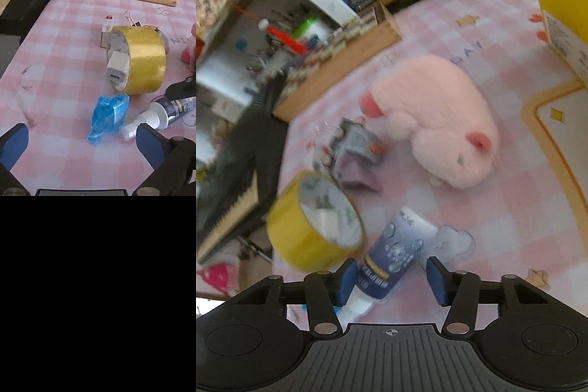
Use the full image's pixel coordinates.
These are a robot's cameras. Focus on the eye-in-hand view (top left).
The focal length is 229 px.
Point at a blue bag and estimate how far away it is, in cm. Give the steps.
Location: (107, 114)
Opposite edges: (91, 114), (123, 123)
Size in pixels = √((123 - 91)² + (123 - 114)²) = 33 px
Actual size ≈ 3.5 cm
Depth = focal length × actual size / size in pixels = 229 × 3.5 / 33 = 24.3 cm
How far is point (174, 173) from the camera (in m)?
0.069
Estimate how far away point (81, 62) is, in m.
0.334
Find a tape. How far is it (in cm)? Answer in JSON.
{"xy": [137, 59], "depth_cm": 23.3}
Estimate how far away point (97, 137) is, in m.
0.237
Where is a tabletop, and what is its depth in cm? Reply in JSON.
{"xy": [58, 65], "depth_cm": 32.7}
